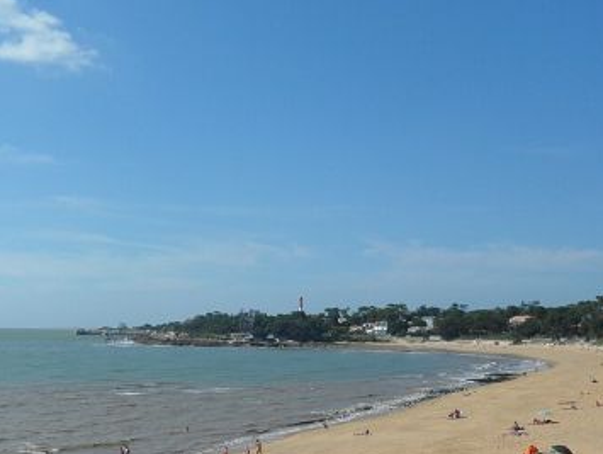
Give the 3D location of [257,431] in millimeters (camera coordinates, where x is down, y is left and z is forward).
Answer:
(11554, 2501, 42651)

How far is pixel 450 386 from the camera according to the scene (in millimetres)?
72228

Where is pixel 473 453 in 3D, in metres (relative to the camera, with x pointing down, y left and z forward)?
(9.41, -7.07, 32.11)

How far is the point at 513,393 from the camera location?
199 ft

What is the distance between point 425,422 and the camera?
44.0 meters

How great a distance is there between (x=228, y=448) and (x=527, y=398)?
28.5 m

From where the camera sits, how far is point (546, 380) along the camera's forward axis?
7362 cm

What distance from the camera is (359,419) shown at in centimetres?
4699

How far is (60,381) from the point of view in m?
74.8

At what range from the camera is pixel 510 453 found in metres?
31.8

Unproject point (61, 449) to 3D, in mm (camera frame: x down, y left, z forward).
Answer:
(10632, 11411, 35067)

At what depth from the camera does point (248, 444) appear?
37.1 metres

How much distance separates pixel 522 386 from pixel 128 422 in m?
36.7

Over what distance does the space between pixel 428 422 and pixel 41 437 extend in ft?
70.6

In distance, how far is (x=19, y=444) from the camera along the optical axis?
36007 mm

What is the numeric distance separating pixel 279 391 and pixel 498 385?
63.7ft
